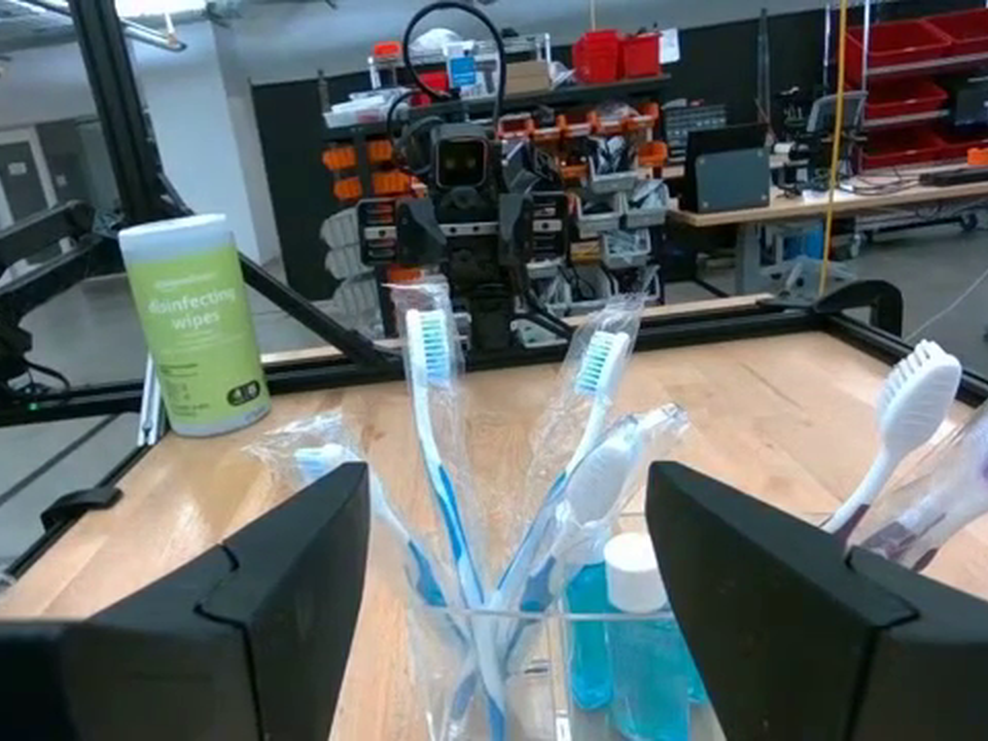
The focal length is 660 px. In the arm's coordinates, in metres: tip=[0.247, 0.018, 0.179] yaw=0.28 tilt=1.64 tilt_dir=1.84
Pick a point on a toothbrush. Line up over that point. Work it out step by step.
Toothbrush: pixel (923, 379)
Going straight down, the gripper lands: below the image
Gap right in the image ≈ 0.117 m
Gap up in the image ≈ 0.071 m
Image right, in the arm's axes = (cos(yaw), sin(yaw)) = (cos(0.28), sin(0.28)) = (0.961, 0.276)
Image up, in the arm's axes = (-sin(yaw), cos(yaw)) = (-0.276, 0.961)
Move = gap right × image right + gap up × image up = 0.117 × (0.961, 0.276) + 0.071 × (-0.276, 0.961) = (0.093, 0.101) m
Goal = tip + move = (0.247, 0.018) + (0.093, 0.101) = (0.340, 0.119) m
Length of the move = √(0.093² + 0.101²) = 0.137 m
Already lined up (within 0.02 m)? 0.137 ≥ 0.02, so no
